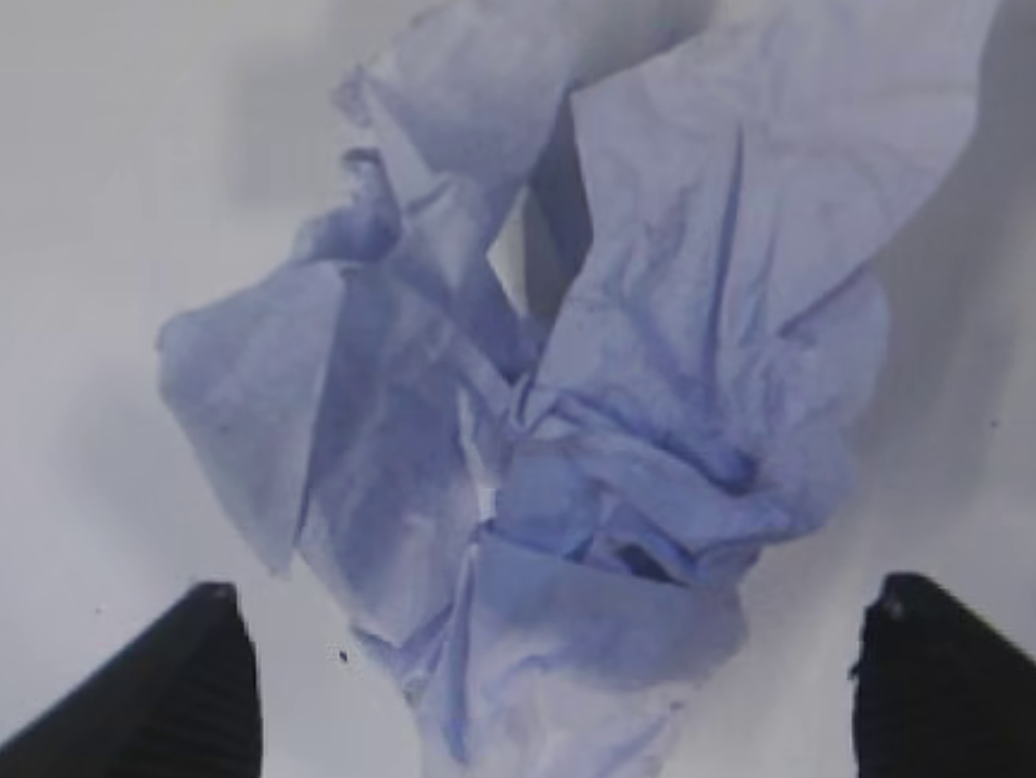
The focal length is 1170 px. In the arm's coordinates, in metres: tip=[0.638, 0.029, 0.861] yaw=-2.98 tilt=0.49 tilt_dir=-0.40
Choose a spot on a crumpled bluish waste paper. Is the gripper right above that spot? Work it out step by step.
Crumpled bluish waste paper: pixel (582, 439)
Going straight down, the gripper lands at: (595, 571)
Offset right in the picture ≈ -0.004 m
Offset up in the picture ≈ 0.014 m
Picture right, in the arm's axes = (cos(yaw), sin(yaw)) = (cos(-2.98), sin(-2.98)) = (-0.987, -0.161)
Picture up, in the arm's axes = (-sin(yaw), cos(yaw)) = (0.161, -0.987)
Move = offset right × picture right + offset up × picture up = -0.004 × (-0.987, -0.161) + 0.014 × (0.161, -0.987) = (0.006, -0.013) m
New position = tip + move = (0.638, 0.029) + (0.006, -0.013) = (0.644, 0.016) m
Length of the move = √(0.006² + (-0.013)²) = 0.014 m
Lined up (within 0.02 m)? 0.014 < 0.02, so yes
